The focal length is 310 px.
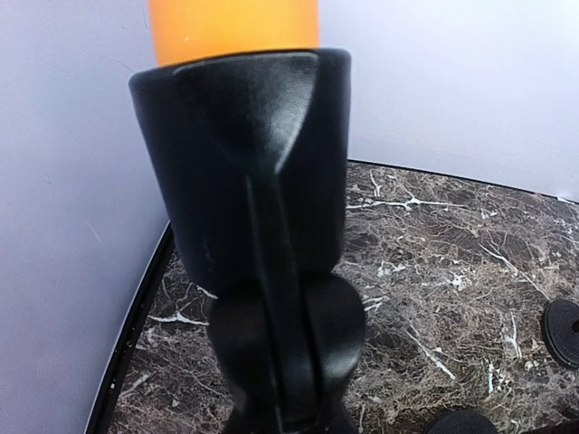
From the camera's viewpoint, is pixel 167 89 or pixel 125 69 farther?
pixel 125 69

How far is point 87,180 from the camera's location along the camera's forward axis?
281 mm

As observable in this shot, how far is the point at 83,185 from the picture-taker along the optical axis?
0.907 ft

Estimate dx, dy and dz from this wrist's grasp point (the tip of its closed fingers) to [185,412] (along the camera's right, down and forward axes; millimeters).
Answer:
(-100, 143, 169)

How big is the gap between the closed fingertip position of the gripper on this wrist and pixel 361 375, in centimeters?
24.7

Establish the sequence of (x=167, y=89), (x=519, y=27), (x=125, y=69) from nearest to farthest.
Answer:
1. (x=167, y=89)
2. (x=125, y=69)
3. (x=519, y=27)

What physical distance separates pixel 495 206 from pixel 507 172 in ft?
0.395

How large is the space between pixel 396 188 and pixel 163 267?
0.392 m

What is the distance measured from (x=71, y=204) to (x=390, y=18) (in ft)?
1.628

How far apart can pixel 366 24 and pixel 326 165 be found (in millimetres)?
469

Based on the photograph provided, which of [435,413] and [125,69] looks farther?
[125,69]

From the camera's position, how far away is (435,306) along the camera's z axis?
1.159 ft

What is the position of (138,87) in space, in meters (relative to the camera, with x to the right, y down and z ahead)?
(-0.028, -0.026, 0.053)

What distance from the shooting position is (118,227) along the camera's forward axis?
35.1 centimetres

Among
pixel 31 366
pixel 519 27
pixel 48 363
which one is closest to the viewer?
pixel 31 366

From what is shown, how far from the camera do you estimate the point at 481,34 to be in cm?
37.1

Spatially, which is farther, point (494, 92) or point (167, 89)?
point (494, 92)

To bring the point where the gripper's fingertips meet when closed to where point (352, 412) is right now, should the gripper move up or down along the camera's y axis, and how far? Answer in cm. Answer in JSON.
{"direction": "down", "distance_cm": 14.3}

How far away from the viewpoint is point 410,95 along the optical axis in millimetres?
476

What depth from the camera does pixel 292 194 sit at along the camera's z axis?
0.192 ft

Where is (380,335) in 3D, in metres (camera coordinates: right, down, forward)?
(0.114, 0.135, 0.328)

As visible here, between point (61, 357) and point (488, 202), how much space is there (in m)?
0.683

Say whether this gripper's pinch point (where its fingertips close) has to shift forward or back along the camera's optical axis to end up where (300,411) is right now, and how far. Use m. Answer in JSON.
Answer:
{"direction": "back", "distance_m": 0.038}

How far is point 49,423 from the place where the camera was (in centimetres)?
20.1

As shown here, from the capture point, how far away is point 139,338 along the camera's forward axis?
1.030ft

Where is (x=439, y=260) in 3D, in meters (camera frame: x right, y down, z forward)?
(0.225, 0.061, 0.403)

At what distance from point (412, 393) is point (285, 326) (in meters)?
0.055
